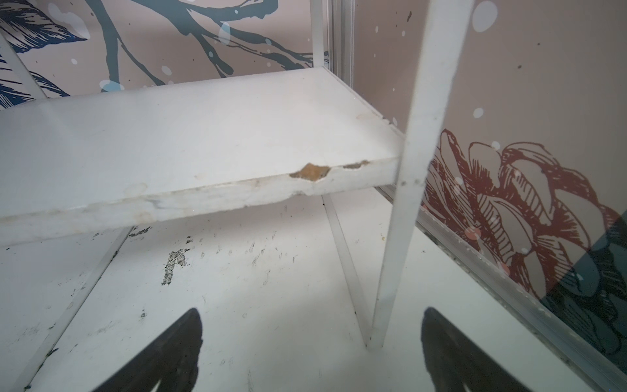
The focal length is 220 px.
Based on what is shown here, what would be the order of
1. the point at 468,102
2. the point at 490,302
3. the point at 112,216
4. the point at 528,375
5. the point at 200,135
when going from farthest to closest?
the point at 468,102 → the point at 490,302 → the point at 528,375 → the point at 200,135 → the point at 112,216

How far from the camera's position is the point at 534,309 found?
0.22 metres

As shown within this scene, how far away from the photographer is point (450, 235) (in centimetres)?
31.1

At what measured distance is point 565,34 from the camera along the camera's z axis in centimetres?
16.5

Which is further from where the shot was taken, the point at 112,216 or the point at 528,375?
the point at 528,375

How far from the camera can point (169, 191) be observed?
0.08 meters

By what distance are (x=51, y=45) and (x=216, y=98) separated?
1.186 feet

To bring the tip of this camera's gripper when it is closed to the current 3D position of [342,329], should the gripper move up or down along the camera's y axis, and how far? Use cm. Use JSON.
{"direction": "down", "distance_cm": 6.0}

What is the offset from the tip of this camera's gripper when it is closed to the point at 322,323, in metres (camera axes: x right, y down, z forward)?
(0.010, 0.059, 0.101)

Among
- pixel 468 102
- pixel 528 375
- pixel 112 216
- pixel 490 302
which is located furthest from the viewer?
pixel 468 102

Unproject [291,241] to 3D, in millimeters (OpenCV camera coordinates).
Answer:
(-25, 56, 271)

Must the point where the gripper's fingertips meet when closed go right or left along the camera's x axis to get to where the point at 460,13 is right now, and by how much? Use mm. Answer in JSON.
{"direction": "right", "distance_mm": 38}

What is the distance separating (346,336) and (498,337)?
4.78 inches

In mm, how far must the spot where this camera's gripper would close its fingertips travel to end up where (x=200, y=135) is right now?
97

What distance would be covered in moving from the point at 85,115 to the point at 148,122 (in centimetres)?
6.8

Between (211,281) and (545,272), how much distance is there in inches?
13.68

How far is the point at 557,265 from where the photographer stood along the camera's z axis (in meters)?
0.21

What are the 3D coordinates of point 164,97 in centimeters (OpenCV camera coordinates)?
(-12.2, -7.4, 18.1)

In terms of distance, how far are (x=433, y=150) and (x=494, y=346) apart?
0.19 metres

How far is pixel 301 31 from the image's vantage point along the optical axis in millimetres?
414

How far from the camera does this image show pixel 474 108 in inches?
9.53

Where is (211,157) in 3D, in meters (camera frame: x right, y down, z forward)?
(-0.043, -0.014, 0.094)

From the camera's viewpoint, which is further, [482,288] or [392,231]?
[482,288]

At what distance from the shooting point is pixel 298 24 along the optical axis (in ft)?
1.33

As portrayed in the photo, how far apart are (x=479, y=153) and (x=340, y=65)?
308 millimetres

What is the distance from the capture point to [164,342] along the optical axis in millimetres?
72

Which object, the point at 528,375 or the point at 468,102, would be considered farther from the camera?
the point at 468,102
